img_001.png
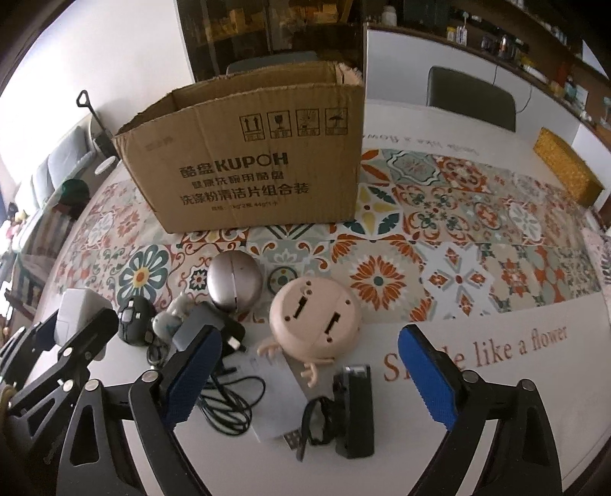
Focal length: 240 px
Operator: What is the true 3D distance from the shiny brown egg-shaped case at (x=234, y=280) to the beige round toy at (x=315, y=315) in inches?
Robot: 3.1 in
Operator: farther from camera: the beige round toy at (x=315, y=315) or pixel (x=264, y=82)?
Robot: pixel (x=264, y=82)
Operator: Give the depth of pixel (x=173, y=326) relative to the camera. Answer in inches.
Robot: 7.2 in
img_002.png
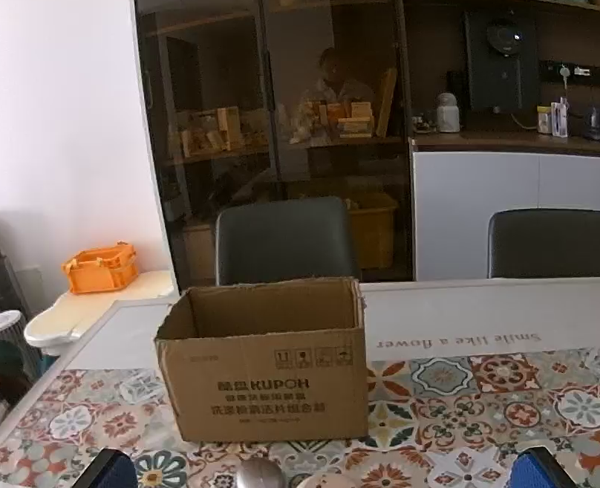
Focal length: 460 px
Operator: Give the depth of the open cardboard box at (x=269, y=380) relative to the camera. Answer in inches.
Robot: 19.0 in
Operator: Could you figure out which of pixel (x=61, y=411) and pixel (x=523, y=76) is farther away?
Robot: pixel (x=523, y=76)
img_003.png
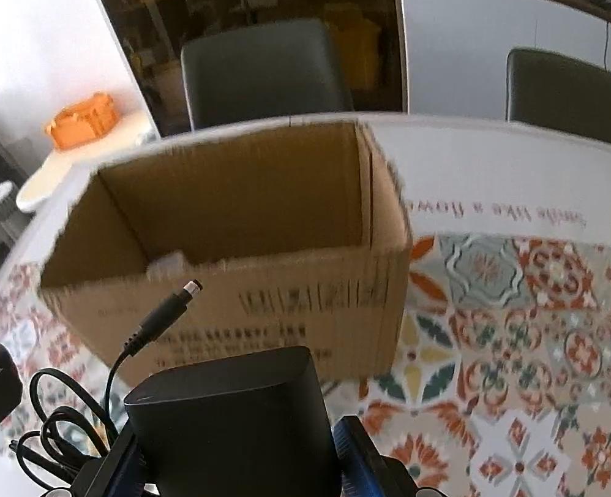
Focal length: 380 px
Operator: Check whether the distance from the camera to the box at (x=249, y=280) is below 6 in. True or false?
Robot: false
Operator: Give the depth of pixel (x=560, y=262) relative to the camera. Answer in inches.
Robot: 14.3 in
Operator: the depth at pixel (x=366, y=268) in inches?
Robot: 7.5 in
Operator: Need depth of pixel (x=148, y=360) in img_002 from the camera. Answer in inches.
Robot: 29.4 in
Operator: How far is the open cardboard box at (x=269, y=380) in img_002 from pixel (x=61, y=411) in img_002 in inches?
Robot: 15.2 in
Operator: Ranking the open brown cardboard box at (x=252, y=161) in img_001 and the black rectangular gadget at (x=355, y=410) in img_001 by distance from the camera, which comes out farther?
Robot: the open brown cardboard box
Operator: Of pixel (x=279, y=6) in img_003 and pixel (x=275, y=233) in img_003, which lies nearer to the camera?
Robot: pixel (x=275, y=233) in img_003
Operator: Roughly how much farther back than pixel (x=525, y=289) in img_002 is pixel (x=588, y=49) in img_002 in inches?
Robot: 23.5 in
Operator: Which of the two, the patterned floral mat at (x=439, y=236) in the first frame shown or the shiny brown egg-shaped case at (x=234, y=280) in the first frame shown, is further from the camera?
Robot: the patterned floral mat
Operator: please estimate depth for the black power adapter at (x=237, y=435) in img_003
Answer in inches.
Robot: 3.4 in
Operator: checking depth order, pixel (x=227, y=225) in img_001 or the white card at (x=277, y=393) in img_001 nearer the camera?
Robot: the white card at (x=277, y=393) in img_001
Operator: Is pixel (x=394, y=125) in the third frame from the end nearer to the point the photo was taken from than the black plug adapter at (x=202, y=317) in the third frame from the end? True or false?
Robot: false
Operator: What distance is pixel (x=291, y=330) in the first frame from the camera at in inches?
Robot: 6.3 in
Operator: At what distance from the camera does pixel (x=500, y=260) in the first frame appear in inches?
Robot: 8.6 in
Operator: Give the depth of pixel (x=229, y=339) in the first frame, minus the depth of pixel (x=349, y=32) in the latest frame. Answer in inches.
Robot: -34.9 in
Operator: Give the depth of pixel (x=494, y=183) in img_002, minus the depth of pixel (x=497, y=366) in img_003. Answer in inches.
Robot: 39.0 in
